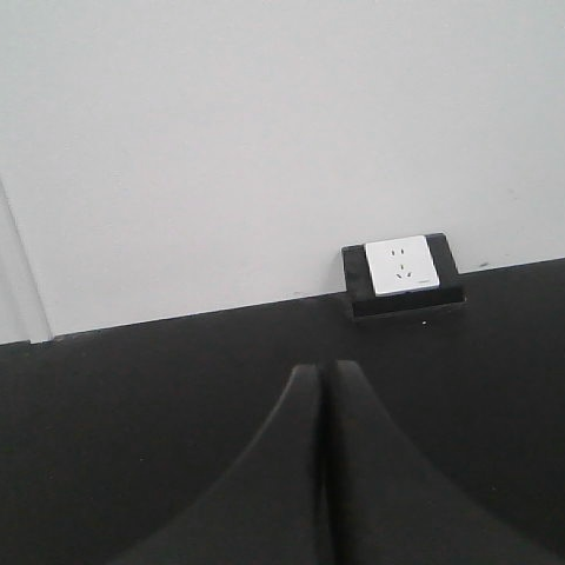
Side to side, the width of the wall socket at (x=401, y=265) is about 8.4 centimeters.
